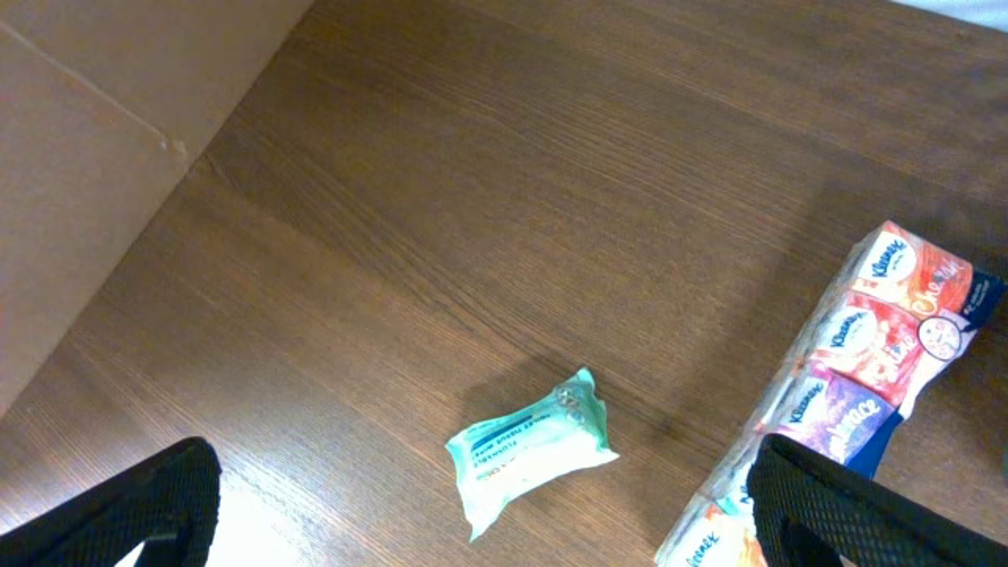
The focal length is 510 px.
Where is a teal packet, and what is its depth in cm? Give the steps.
Pixel: (531, 446)
Opposite edges: (459, 489), (605, 414)
Apparent span = sqrt((605 - 459)^2 + (489 - 414)^2) = 164 px
Actual span: about 11.2 cm
Depth = focal length * actual span / apparent span = 510 * 11.2 / 164 = 34.8 cm
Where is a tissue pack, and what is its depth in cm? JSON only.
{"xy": [859, 370], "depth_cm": 30.1}
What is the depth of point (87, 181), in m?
0.442
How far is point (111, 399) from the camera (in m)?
0.456
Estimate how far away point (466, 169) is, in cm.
45.8
